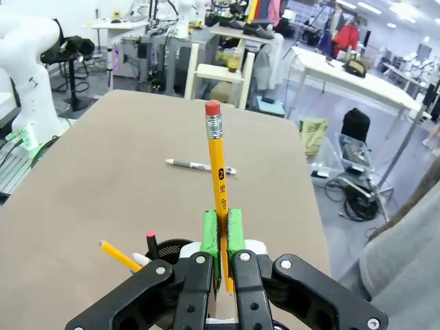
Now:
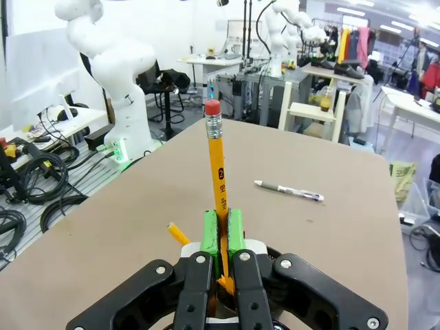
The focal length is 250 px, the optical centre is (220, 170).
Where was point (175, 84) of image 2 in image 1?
[80, 52]
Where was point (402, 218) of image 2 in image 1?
[315, 172]
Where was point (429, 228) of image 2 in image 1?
[344, 180]
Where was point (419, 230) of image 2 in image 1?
[333, 182]
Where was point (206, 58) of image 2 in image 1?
[111, 21]
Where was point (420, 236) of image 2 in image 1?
[335, 187]
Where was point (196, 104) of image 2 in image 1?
[101, 68]
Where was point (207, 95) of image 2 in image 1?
[112, 59]
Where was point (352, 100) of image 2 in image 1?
[260, 58]
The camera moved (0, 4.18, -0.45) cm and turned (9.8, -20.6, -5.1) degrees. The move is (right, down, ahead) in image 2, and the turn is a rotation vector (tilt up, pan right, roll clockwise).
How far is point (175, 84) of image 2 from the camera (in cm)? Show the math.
Match in image 1: (80, 52)
Lens distortion: too large to triangulate
Depth by eye: about 217.0 cm
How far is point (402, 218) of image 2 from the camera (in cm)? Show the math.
Match in image 1: (315, 172)
Lens distortion: too large to triangulate
Depth by eye: about 147.9 cm
